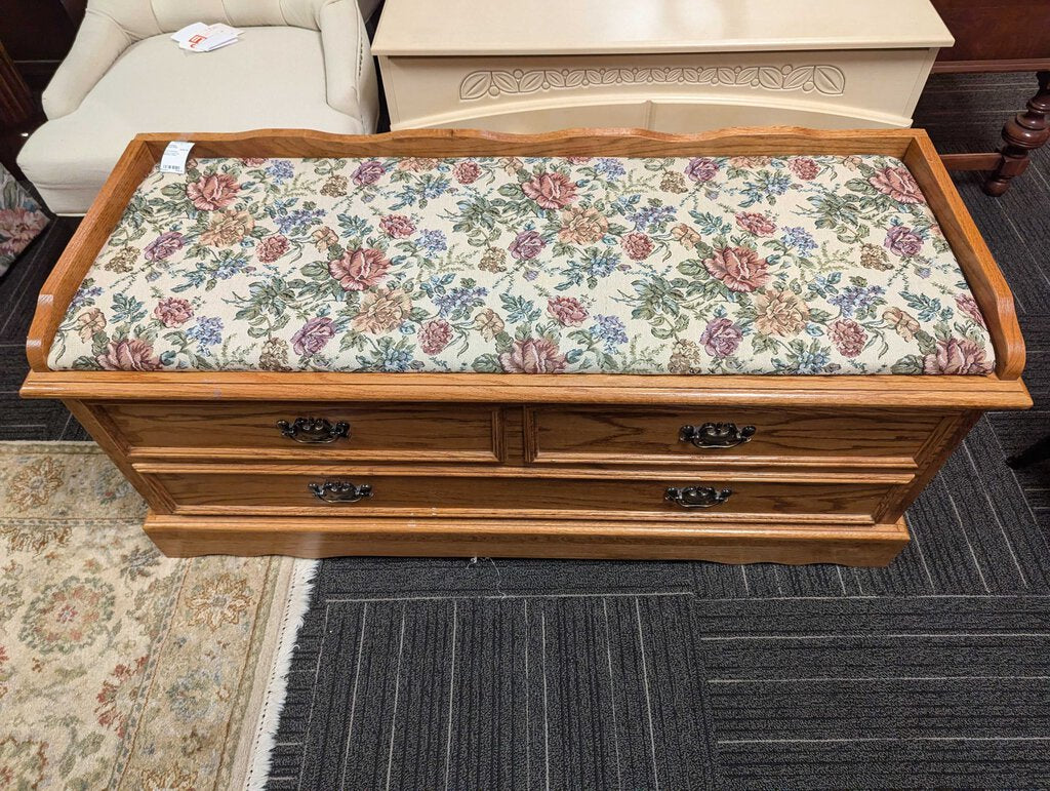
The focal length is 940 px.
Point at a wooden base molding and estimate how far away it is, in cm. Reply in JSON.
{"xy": [536, 423], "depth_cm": 111.8}
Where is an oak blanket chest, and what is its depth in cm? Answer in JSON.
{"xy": [529, 342], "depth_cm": 105.5}
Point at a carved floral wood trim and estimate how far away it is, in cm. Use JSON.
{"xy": [655, 76], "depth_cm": 146.8}
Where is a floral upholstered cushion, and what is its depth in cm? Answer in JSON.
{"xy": [529, 269], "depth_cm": 111.8}
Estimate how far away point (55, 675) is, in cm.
129.1
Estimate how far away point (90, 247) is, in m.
1.147
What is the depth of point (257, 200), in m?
1.207
